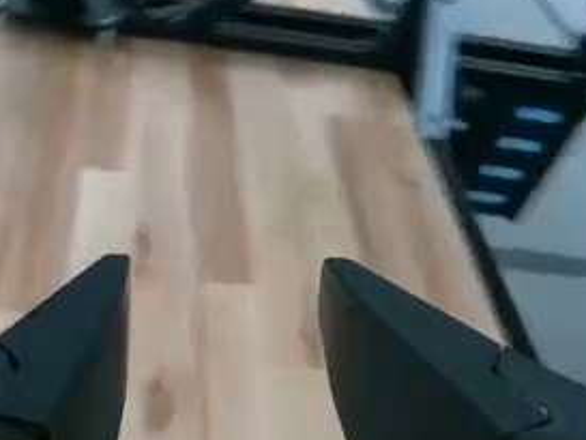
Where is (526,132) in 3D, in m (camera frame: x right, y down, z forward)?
(0.247, -0.097, 0.794)

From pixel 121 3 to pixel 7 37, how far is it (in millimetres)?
115

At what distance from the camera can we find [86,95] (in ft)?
1.949

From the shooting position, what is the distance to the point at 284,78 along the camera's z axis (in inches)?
27.31

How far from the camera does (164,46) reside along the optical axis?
2.231 feet

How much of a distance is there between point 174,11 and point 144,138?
170mm

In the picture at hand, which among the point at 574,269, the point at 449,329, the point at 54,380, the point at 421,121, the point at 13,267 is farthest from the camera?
the point at 574,269

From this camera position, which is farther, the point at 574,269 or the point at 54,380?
the point at 574,269

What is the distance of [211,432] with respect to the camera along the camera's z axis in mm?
415

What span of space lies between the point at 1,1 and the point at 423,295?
1.530ft

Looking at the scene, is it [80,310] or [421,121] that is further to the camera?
[421,121]

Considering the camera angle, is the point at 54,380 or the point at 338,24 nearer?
the point at 54,380

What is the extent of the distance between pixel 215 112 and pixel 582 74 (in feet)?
1.288

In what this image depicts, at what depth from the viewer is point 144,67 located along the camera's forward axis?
64.5 centimetres

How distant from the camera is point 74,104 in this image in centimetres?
58.0

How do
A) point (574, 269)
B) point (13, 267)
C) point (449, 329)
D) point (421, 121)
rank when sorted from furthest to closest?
point (574, 269), point (421, 121), point (13, 267), point (449, 329)

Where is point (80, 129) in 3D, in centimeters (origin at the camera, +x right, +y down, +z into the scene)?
(-17.8, -7.5, 56.1)

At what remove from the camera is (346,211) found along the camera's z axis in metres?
0.582

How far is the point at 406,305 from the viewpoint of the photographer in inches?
3.66

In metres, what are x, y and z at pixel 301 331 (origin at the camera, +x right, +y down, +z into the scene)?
(0.004, 0.075, 0.484)

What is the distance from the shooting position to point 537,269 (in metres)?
1.562

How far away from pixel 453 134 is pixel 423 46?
110mm

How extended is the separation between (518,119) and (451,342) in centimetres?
74.1
